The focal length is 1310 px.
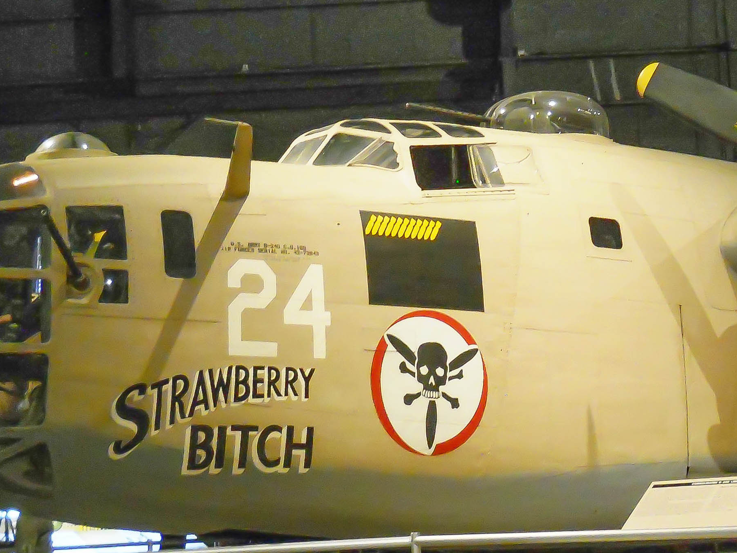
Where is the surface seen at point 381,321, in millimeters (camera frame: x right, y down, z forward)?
(94, 324, 9490)

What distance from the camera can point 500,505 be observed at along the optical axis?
9857mm

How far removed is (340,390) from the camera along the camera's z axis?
928cm

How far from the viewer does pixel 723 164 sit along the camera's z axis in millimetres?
12612

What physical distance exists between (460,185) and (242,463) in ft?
9.17

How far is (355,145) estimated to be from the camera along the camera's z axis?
1034 centimetres

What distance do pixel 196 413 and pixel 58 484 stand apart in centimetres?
100

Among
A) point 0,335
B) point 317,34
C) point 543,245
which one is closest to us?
point 0,335

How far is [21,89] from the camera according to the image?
875 inches

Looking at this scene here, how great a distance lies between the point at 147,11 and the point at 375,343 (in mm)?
14416

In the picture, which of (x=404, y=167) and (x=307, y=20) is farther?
(x=307, y=20)

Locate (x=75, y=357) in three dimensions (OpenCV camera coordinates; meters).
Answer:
(-1.90, 0.53, 8.68)

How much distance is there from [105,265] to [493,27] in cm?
1474

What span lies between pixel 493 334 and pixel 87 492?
3.14 m

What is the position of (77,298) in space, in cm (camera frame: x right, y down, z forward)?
(-191, 14, 875)

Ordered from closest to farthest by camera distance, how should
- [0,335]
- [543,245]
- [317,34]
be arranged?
[0,335], [543,245], [317,34]

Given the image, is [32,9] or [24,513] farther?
[32,9]

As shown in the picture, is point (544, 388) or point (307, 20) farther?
point (307, 20)

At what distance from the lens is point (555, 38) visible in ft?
72.6

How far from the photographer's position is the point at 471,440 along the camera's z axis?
380 inches

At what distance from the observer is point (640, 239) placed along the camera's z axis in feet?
35.5

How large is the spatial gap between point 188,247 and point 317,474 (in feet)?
5.99

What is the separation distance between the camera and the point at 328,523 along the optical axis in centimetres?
948
